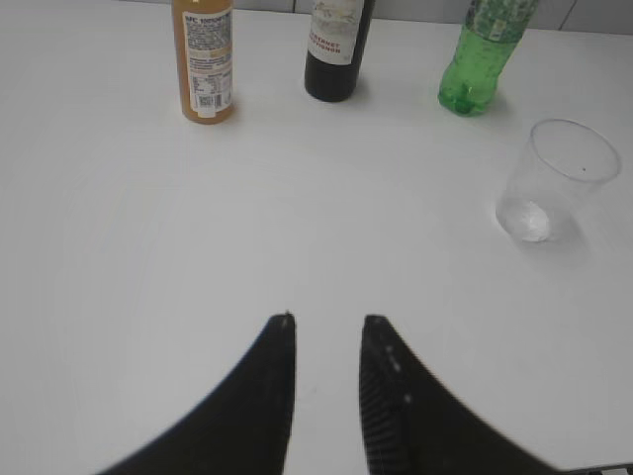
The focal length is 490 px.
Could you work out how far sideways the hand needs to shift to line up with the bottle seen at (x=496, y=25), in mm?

168 millimeters right.

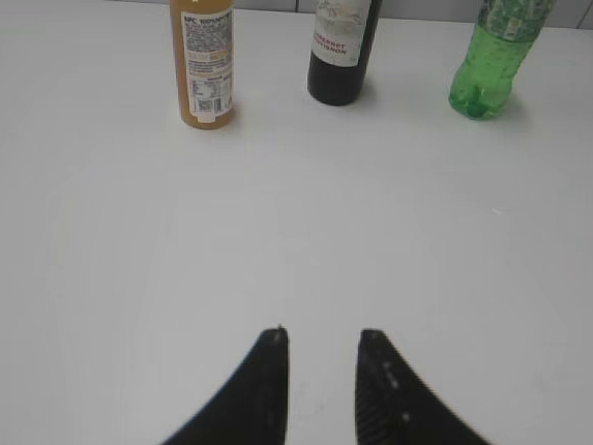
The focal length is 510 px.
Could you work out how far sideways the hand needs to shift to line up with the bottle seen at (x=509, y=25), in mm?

177 millimeters right.

